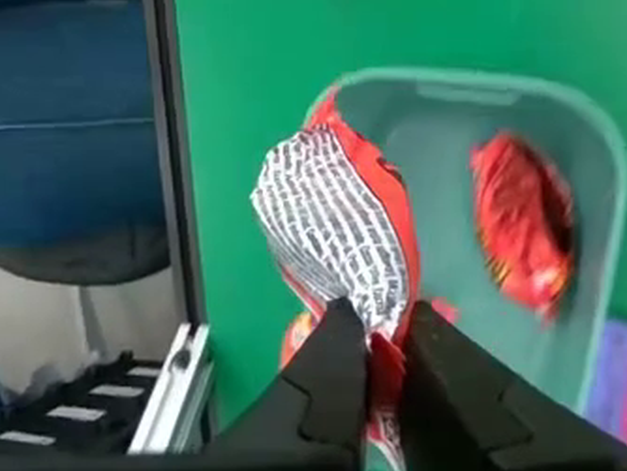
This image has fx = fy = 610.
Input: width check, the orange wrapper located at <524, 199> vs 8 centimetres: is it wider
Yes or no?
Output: no
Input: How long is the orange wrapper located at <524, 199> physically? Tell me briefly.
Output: Around 6.0 centimetres long.
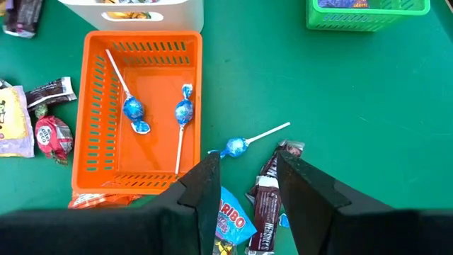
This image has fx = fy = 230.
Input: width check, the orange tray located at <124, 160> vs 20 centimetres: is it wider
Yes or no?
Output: no
